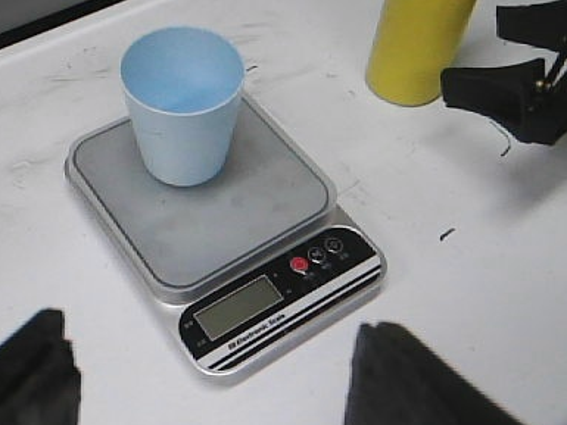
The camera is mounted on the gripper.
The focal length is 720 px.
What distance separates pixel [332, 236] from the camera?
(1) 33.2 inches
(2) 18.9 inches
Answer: 2
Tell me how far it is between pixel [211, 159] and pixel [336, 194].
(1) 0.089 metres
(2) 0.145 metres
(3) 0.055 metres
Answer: 1
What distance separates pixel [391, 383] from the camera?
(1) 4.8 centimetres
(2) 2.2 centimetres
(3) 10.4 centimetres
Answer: 3
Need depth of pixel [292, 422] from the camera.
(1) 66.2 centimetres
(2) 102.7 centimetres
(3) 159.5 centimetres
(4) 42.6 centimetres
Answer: 4
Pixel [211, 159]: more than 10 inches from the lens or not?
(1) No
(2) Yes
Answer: 2
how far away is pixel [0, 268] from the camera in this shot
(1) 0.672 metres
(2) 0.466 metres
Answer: 2
